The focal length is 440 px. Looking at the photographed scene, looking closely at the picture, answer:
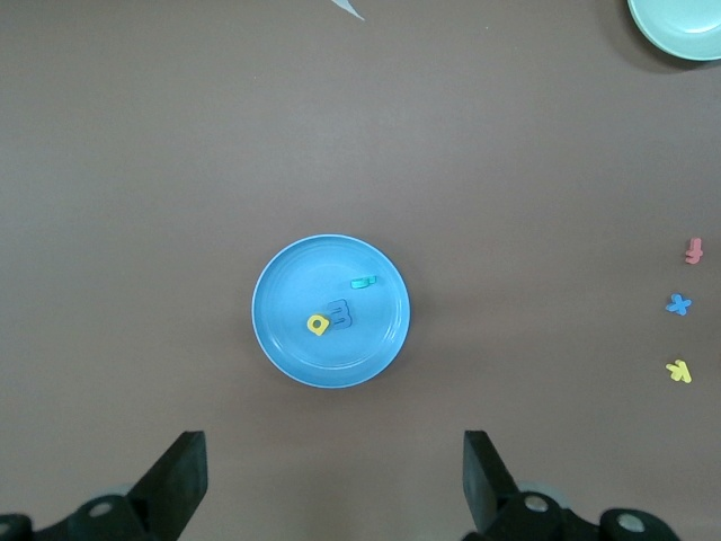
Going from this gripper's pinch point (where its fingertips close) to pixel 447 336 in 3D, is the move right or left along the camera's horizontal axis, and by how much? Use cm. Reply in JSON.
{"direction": "right", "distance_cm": 12.1}

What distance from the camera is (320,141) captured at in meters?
0.539

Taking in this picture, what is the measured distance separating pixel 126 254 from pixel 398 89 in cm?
40.0

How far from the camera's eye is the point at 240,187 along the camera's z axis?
1.792 ft

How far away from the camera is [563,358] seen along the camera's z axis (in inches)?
22.98

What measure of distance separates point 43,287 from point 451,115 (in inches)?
22.29

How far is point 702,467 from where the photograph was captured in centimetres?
61.0

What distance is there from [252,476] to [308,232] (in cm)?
34.7

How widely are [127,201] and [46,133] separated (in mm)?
125

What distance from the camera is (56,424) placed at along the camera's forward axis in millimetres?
590

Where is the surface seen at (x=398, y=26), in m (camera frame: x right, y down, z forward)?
(0.041, -0.299, 0.520)

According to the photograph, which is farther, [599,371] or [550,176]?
[599,371]

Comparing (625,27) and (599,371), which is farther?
(599,371)

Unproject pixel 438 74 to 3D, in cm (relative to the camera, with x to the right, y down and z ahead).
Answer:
(9.1, -24.4, 52.9)

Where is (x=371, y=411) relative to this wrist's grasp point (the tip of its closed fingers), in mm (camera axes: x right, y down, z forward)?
(20, 123, 427)

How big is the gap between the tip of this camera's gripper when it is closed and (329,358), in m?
0.413

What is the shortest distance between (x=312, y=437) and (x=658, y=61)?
65.1 cm

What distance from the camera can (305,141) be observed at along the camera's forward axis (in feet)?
1.768

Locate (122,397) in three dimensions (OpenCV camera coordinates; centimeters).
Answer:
(-32.6, 16.4, 58.5)

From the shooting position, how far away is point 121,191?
0.545 m

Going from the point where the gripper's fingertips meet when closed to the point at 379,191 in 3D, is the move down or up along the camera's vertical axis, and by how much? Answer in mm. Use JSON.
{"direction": "up", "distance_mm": 168}

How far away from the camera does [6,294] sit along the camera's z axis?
562 millimetres

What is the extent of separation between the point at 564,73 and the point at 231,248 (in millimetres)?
467

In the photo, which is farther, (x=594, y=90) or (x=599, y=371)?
(x=599, y=371)

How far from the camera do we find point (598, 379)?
0.588m
